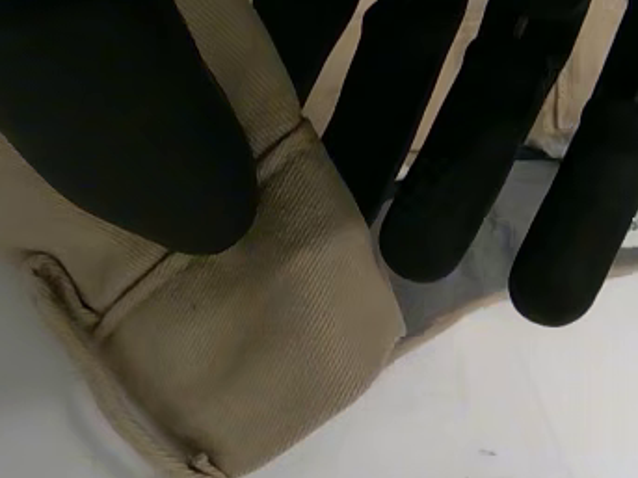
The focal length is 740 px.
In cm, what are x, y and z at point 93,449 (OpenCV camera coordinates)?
(-4.8, 4.5, 15.5)

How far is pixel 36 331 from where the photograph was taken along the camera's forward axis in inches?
6.14

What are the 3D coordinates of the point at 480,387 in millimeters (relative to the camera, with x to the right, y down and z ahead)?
(51, 47, 228)

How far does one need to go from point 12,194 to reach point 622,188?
0.378ft

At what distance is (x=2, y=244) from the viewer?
0.154m

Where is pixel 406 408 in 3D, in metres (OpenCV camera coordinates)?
(0.025, 0.049, 0.207)

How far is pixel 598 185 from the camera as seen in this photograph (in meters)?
0.118

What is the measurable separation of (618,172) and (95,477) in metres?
0.119

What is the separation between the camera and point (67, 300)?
0.149 meters

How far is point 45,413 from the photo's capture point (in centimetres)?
15.2

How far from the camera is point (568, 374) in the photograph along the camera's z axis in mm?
256

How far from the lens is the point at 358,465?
7.55 inches

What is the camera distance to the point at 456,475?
0.693 feet

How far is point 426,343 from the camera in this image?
22.0cm
